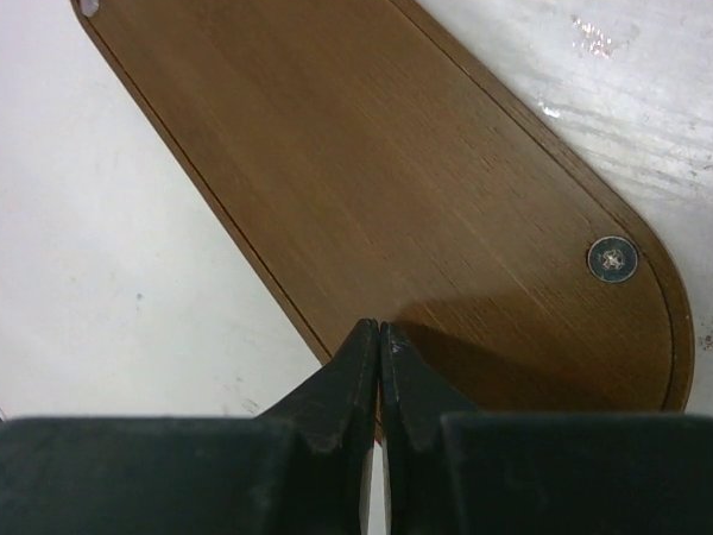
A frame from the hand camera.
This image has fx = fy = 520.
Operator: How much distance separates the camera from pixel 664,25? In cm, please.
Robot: about 13.3 centimetres
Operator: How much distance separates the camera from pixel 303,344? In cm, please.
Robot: about 21.1 centimetres
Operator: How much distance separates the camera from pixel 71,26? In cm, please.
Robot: about 28.3 centimetres
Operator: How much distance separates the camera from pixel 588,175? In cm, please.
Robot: about 13.1 centimetres
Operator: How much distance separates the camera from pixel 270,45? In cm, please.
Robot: about 17.8 centimetres
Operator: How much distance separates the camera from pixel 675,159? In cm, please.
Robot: about 13.4 centimetres
